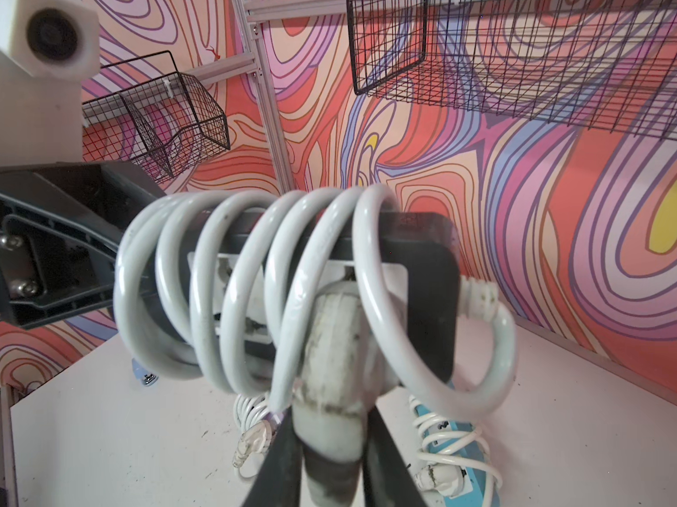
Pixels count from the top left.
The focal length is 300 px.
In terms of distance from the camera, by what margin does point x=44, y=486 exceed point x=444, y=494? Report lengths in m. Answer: approximately 0.086 m
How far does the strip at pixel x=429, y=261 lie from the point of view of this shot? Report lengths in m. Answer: approximately 0.085 m
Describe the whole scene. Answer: A coil of thick white cord with a scuffed white plug is held up close to the camera, above a white tabletop where more bundled white cords lie. One of those bundles is beside a blue item on the right. Behind the table are swirling red, pink, purple and blue patterned walls with black wire baskets mounted in front of them.
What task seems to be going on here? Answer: Handling coiled white cords with plugs
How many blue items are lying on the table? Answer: Two
